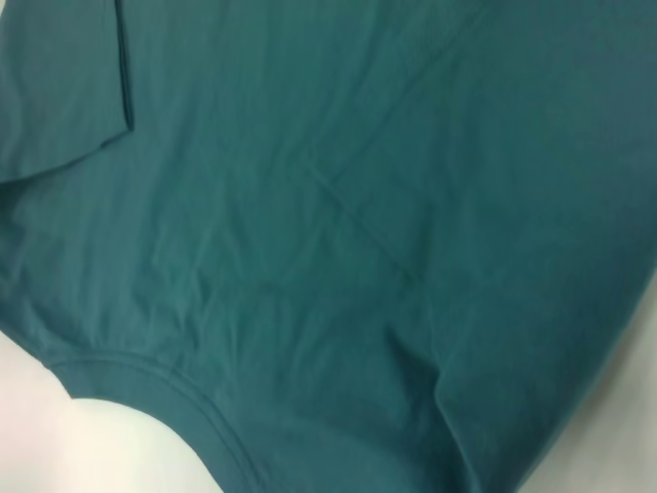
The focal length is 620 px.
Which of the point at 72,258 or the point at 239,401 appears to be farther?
the point at 72,258

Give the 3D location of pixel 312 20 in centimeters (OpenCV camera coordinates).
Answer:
(-1.2, -12.9, 35.0)

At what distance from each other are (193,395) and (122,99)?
7.94 inches

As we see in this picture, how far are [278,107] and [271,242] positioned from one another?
7.9 cm

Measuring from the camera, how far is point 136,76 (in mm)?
420

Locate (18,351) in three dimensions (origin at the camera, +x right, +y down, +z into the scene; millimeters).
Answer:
(-237, 77, 472)

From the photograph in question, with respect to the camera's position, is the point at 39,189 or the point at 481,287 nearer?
the point at 481,287

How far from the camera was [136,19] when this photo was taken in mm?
419

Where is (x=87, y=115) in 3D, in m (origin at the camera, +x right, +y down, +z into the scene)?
(-0.171, -0.093, 0.435)

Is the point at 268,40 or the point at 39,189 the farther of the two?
the point at 39,189

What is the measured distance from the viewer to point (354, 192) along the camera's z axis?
342 millimetres

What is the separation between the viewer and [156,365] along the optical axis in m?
0.394

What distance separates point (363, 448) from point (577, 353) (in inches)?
4.52

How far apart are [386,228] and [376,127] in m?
0.055

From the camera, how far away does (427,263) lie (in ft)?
1.069

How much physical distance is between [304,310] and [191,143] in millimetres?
133

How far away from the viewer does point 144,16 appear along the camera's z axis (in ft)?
1.361

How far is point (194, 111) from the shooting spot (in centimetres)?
39.4

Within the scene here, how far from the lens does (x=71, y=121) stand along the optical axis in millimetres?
444

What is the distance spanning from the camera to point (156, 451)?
0.406 m

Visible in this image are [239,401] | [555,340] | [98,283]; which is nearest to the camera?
[555,340]

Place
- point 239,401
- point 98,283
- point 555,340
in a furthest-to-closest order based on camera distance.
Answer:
point 98,283, point 239,401, point 555,340

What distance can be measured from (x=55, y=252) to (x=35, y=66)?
0.141 metres
